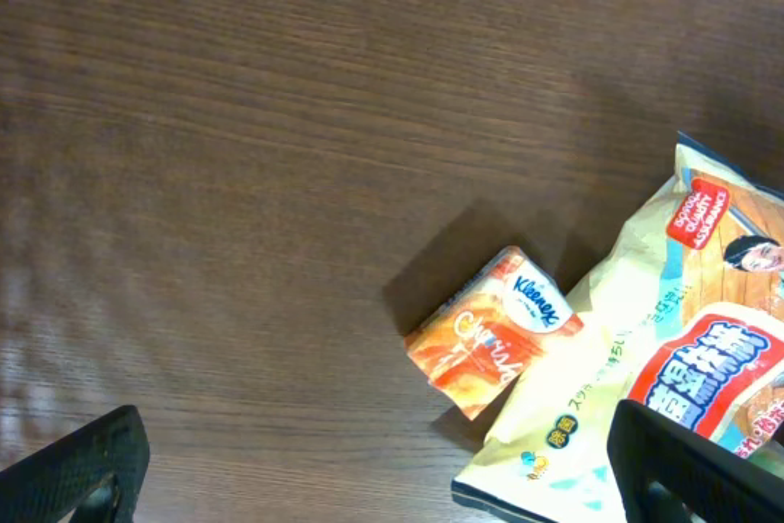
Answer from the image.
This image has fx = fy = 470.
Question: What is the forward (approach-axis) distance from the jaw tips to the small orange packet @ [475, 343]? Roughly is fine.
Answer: approx. 12 cm

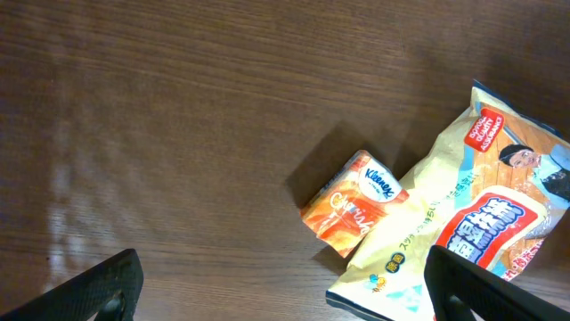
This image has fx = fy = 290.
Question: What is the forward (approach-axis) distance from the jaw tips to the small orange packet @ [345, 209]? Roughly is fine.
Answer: approx. 12 cm

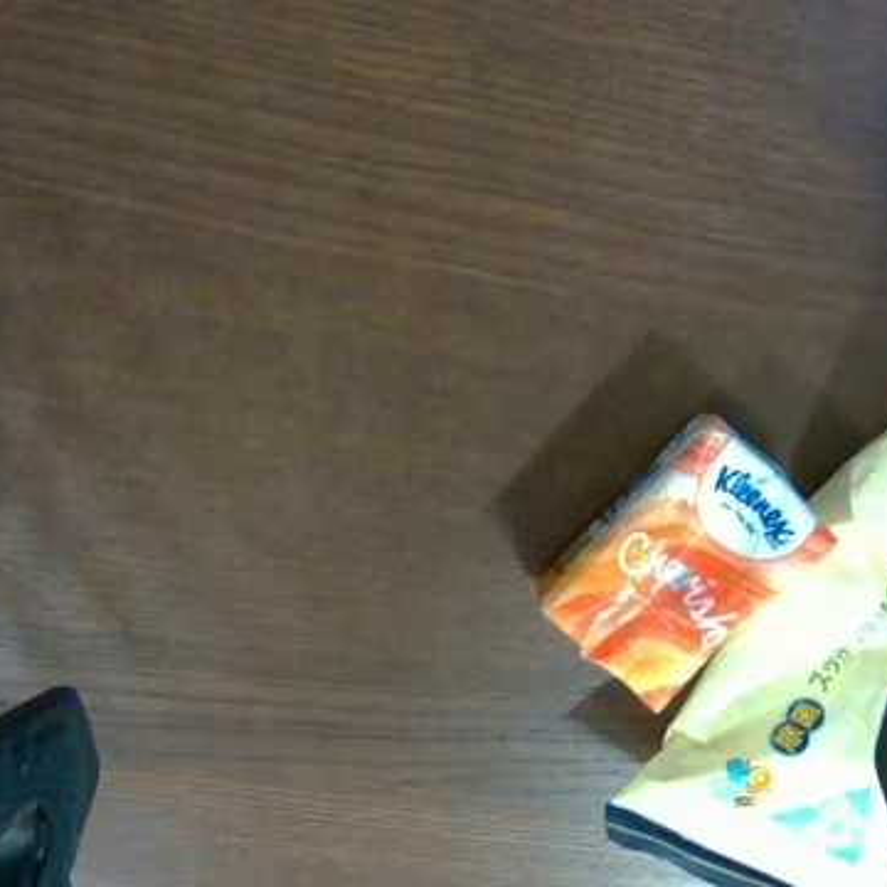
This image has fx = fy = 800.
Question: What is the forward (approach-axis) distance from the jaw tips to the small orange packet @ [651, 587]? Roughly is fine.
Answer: approx. 12 cm

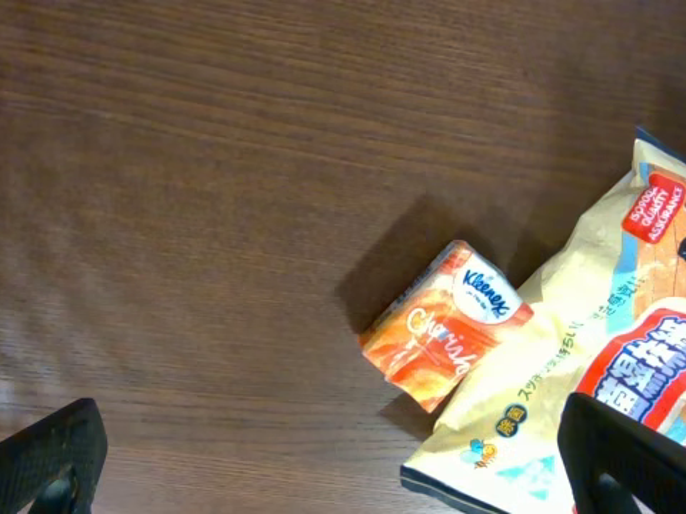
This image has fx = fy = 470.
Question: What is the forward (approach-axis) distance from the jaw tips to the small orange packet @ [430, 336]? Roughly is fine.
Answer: approx. 12 cm

